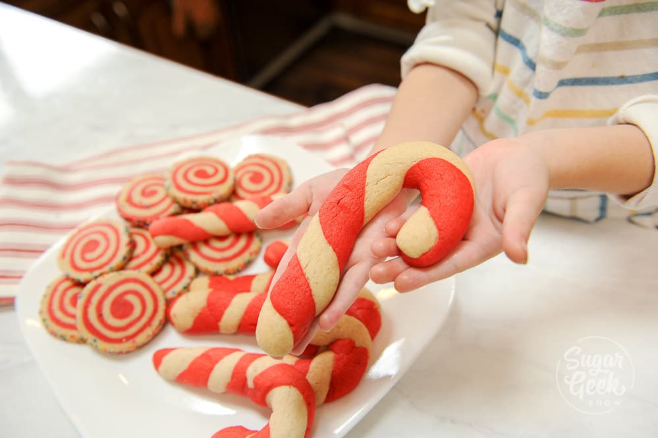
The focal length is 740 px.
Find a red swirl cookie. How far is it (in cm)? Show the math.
Pixel: (120, 311)
Edge pixels: (78, 328), (163, 294)
Apparent size = √((163 − 78)² + (328 − 294)²) = 92 px
Real size ≈ 6.0 cm
Distance = focal length × real size ÷ apparent size = 740 × 6.0 ÷ 92 = 48.3 cm
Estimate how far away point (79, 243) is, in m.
0.515
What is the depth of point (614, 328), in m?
0.460
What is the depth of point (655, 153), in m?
0.417
